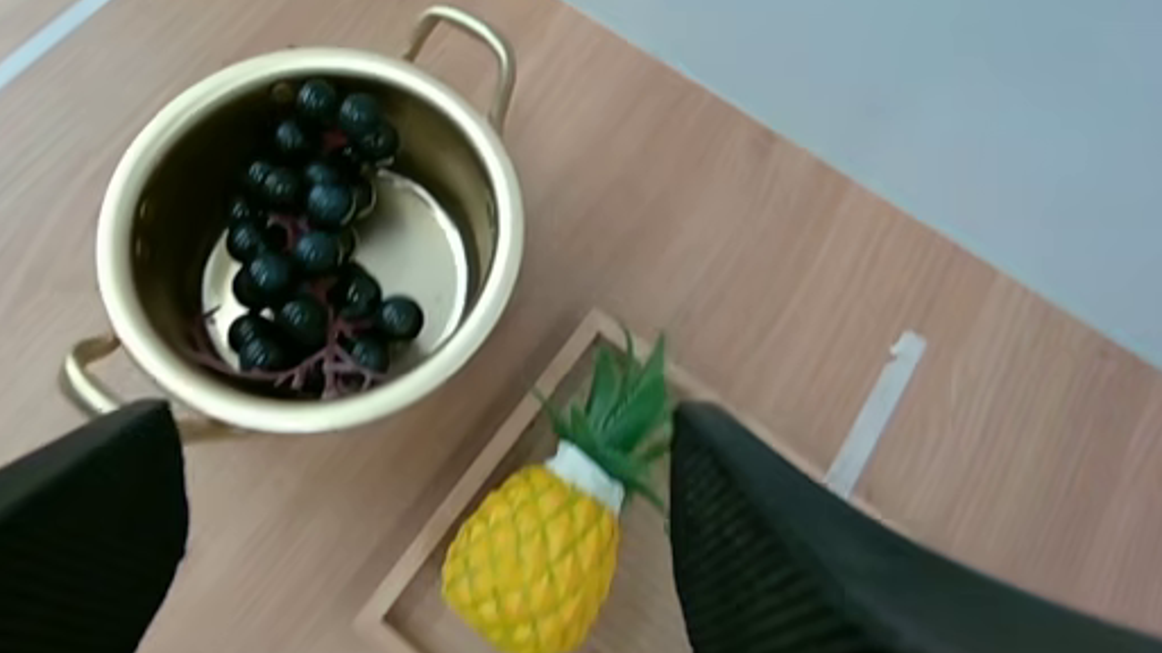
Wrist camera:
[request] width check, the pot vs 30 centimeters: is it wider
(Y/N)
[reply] N.
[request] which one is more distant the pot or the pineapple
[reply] pot
